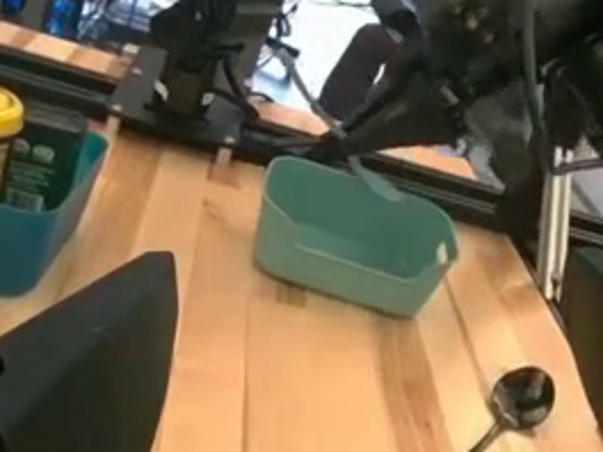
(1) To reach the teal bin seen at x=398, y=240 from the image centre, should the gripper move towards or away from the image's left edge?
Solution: away from
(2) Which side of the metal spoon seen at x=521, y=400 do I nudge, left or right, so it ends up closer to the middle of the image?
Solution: right
